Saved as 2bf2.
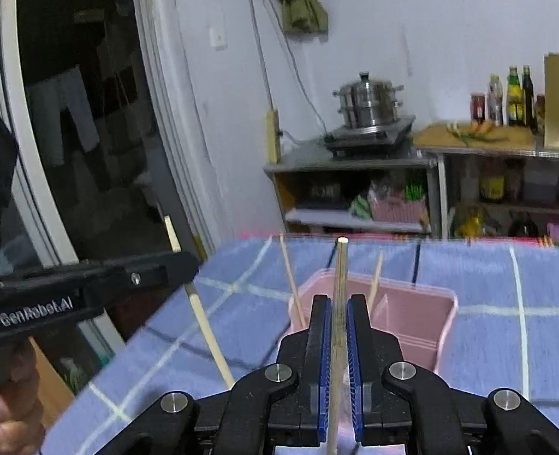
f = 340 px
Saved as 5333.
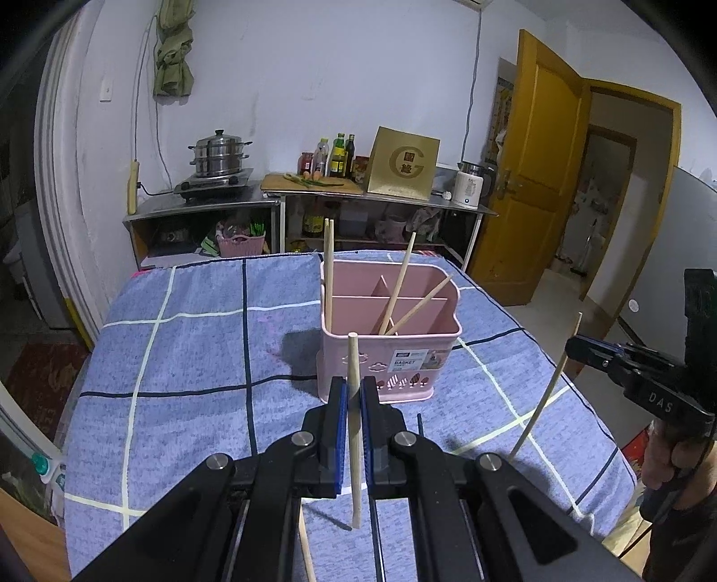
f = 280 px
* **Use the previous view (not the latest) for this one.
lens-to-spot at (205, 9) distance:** 1.10 m.
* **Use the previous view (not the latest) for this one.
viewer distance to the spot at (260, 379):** 0.08 m.
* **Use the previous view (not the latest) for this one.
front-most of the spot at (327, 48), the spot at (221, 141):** The spot at (221, 141).
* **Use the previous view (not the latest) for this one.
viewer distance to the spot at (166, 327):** 0.55 m.
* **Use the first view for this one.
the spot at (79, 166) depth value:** 2.68 m.
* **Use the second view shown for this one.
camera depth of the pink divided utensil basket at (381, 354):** 0.27 m.
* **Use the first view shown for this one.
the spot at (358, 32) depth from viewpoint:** 1.41 m.
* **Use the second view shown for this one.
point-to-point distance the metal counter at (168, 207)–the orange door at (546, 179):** 2.12 m.
